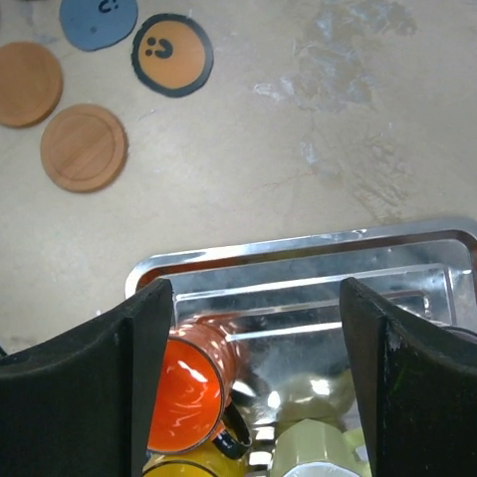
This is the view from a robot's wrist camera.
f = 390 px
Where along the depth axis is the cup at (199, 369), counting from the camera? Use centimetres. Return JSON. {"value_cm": 29.3}
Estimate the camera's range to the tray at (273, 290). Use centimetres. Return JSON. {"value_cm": 37.8}
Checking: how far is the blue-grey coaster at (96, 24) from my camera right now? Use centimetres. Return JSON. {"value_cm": 40.5}
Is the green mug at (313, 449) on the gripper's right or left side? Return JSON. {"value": "right"}
